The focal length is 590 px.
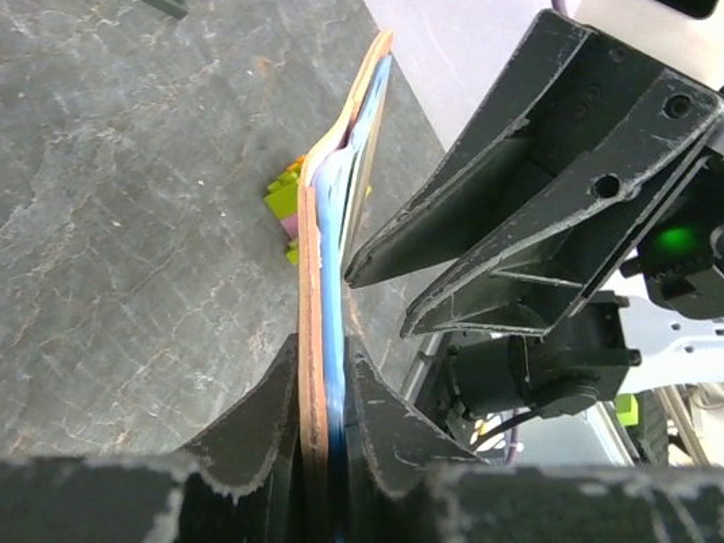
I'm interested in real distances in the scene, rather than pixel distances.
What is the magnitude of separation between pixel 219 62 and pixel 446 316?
0.298 m

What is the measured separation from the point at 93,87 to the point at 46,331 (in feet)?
0.466

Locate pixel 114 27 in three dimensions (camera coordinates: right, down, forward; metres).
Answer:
(-0.147, -0.144, 0.337)

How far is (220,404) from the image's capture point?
0.315 metres

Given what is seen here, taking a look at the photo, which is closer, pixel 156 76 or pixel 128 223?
pixel 128 223

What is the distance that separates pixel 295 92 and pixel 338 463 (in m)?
0.441

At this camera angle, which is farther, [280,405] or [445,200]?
[445,200]

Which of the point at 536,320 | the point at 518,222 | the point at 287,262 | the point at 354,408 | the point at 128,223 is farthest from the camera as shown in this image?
the point at 287,262

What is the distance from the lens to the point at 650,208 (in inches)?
8.16

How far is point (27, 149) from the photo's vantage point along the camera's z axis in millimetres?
268

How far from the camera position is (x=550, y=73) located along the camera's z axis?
0.208 metres

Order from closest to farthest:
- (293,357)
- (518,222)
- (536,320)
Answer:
(293,357) < (518,222) < (536,320)

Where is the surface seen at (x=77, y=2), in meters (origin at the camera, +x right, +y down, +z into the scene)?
(-0.161, -0.152, 0.320)

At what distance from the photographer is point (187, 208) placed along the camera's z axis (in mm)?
340

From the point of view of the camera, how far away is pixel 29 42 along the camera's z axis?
0.942ft

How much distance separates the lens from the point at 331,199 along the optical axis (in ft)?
0.385

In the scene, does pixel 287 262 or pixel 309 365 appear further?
pixel 287 262

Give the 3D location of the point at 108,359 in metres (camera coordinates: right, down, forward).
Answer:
(-0.120, 0.042, 0.269)

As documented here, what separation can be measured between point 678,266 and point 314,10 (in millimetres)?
403

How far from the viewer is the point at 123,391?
271 millimetres

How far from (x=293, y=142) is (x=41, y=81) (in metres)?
0.199

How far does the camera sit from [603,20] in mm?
216

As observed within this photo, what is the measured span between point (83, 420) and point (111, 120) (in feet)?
0.535
